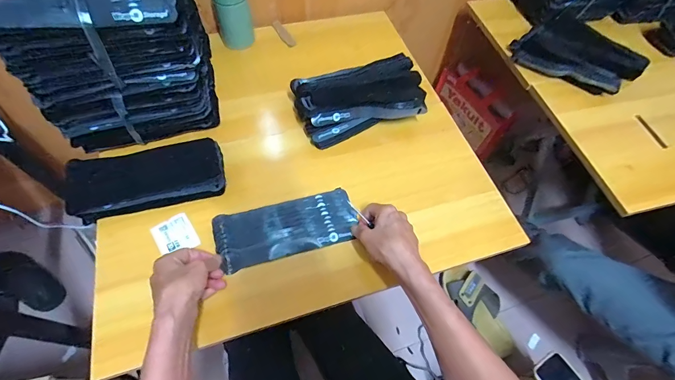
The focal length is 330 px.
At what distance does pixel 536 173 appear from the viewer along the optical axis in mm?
1101

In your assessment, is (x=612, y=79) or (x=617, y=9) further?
(x=617, y=9)

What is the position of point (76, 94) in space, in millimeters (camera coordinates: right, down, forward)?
(-343, -125, 435)

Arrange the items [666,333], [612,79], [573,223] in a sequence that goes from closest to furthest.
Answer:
[666,333], [612,79], [573,223]

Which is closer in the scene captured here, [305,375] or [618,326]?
[305,375]

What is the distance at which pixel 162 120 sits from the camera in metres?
0.514

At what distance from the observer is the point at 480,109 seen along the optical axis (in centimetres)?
97.9

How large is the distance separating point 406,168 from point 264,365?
15.96 inches

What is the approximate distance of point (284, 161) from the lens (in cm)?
57.9

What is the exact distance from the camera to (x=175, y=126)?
531 mm

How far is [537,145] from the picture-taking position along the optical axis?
40.70 inches

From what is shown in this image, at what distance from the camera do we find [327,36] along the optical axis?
0.683 metres

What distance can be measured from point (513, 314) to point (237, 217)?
813mm

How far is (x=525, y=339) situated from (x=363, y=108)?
0.784 meters

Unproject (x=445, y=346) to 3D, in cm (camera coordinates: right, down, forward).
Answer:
(11.5, 16.6, 35.1)

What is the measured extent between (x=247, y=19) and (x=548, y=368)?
3.182 ft

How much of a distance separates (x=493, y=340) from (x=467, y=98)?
67.2 cm

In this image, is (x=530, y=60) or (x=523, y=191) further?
(x=523, y=191)

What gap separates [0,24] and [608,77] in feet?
3.088

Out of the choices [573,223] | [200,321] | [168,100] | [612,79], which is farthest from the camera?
[573,223]

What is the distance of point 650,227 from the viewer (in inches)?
35.63

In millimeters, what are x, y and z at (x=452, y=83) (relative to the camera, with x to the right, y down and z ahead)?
(353, -328, 1016)

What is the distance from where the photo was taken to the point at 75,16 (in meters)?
0.365
